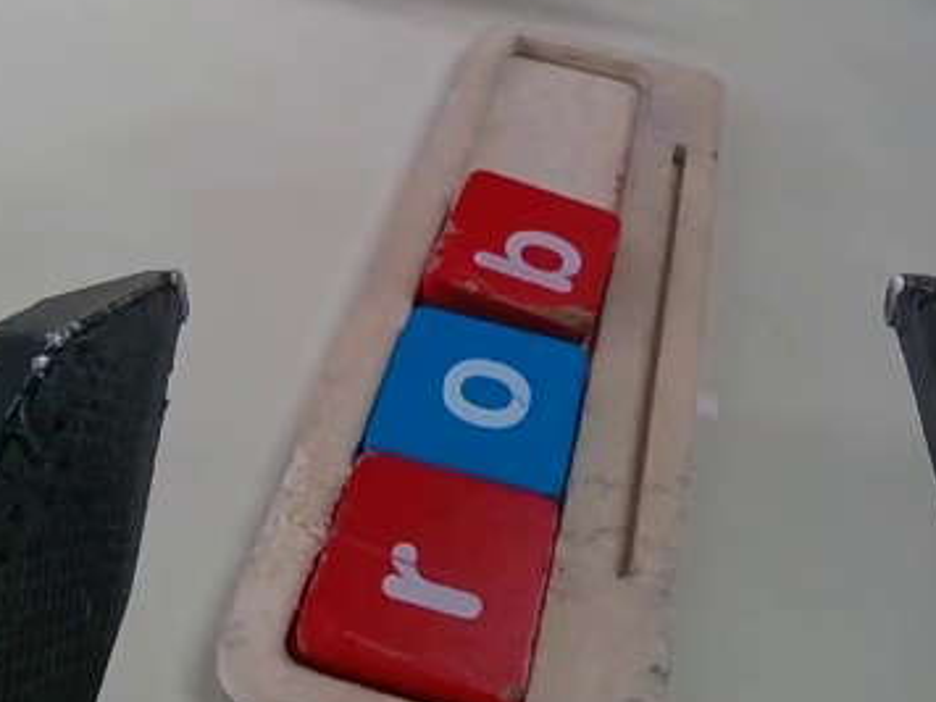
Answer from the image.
Which would you need a smaller bag to carry, the blue tile located at (482, 395) or the wooden tray located at (606, 127)? the blue tile
If the blue tile located at (482, 395) and the wooden tray located at (606, 127) were each packed in a box cut exactly to size, which box would the wooden tray located at (606, 127) go into, the smaller box or the bigger box? the bigger box
